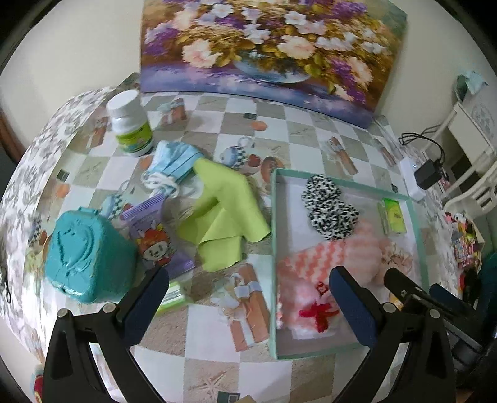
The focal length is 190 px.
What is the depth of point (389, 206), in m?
0.27
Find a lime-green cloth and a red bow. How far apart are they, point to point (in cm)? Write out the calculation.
Lime-green cloth: at (226, 213), depth ≈ 23.5 cm
Red bow: at (320, 312), depth ≈ 18.0 cm
Gap across the image ≈ 15.3 cm
Depth gap = 23.5 - 18.0 = 5.5 cm
Total distance = sqrt(gap across the image^2 + depth gap^2) = sqrt(15.3^2 + 5.5^2) = 16.3 cm
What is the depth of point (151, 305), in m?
0.08
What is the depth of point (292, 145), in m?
0.32
